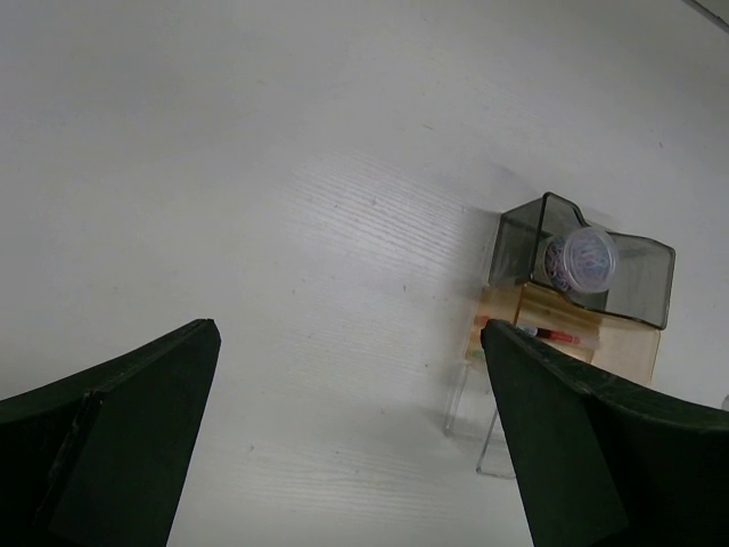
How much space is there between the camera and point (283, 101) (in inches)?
14.21

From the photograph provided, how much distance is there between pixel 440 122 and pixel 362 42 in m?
0.096

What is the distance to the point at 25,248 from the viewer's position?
0.996 feet

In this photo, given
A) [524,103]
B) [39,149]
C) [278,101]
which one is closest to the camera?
[39,149]

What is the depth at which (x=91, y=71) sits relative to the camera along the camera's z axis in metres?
0.317

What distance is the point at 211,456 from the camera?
342mm

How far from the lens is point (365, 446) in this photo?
15.08 inches

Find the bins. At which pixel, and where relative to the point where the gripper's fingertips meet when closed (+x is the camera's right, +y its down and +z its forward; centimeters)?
(570, 331), offset (21.1, 3.5, 30.0)

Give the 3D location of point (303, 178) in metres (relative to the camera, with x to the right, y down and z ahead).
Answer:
(-0.053, -0.083, 0.366)

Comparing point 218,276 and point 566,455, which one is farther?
point 218,276

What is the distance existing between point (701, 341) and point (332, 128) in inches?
19.22

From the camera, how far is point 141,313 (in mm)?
327

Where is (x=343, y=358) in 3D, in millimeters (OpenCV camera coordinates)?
(-20, 66, 377)

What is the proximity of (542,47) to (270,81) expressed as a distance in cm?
28.0

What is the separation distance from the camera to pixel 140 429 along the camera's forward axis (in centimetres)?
10.0

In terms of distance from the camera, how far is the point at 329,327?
373 millimetres

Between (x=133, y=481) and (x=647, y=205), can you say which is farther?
(x=647, y=205)

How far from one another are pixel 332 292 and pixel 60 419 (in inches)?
11.85
